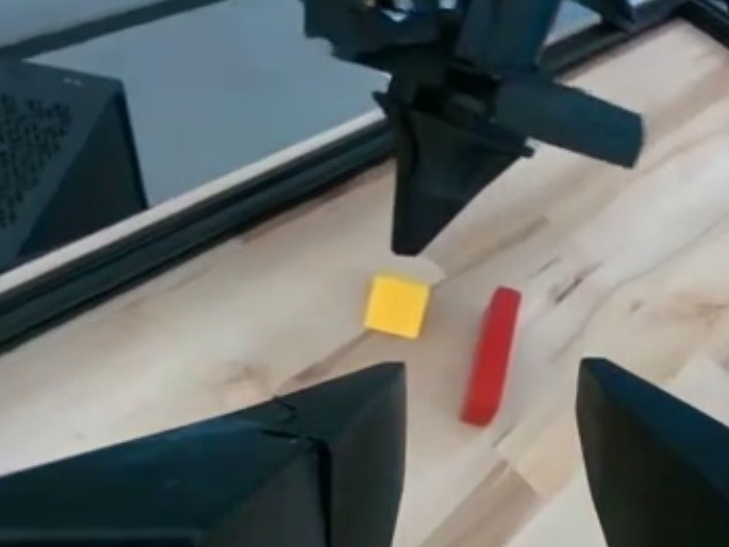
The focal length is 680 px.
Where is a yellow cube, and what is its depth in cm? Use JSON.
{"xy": [395, 307], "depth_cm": 37.7}
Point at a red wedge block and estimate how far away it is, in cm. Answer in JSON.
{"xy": [502, 310], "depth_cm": 37.6}
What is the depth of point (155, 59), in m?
1.773
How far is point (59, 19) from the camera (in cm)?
180.7
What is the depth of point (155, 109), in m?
1.657
